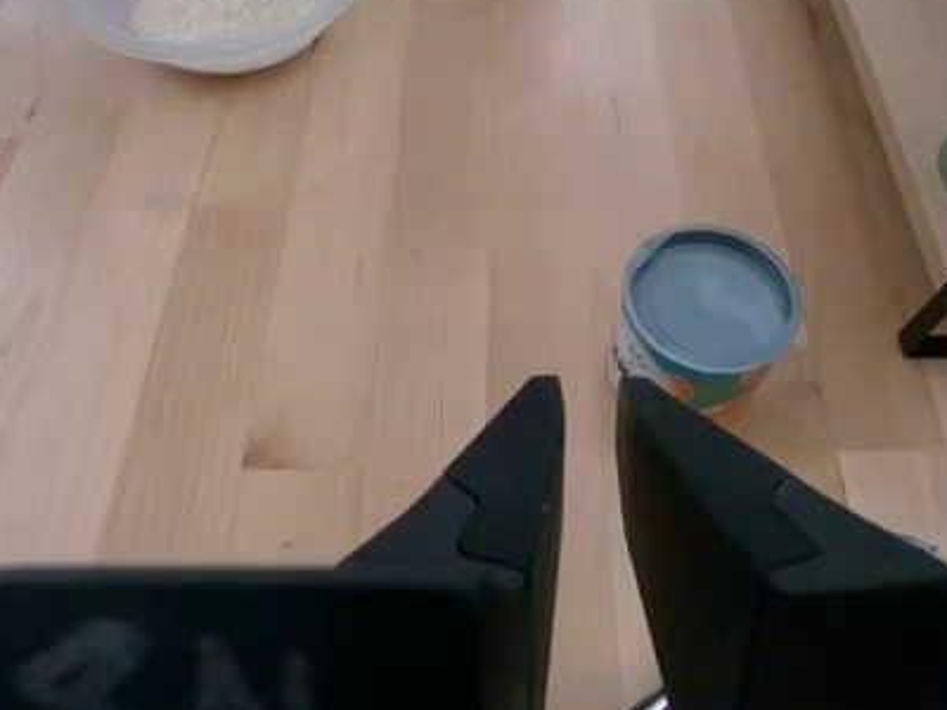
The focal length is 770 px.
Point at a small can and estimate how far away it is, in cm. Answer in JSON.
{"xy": [709, 304], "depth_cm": 28.5}
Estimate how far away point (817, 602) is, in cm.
5.2
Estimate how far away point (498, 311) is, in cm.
34.0
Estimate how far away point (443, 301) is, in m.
0.341
